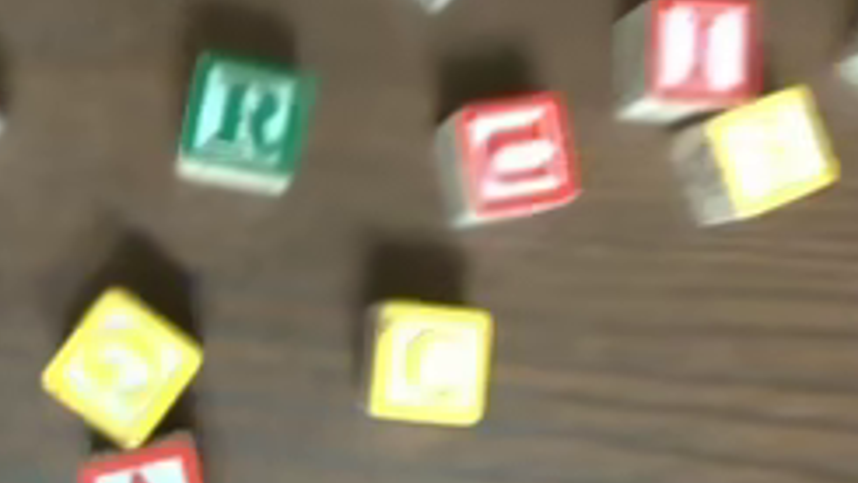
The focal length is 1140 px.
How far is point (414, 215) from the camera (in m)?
0.335
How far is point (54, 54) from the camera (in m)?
0.317
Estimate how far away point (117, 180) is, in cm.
31.9
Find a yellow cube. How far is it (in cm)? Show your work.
Pixel: (120, 372)
Opposite edges: (85, 418), (159, 320)
Size in the image = √((159 − 85)² + (418 − 320)²) = 123 px
Real size ≈ 3.1 cm
Distance from the camera = focal length × real size / size in the image = 1140 × 3.1 / 123 = 28.7 cm
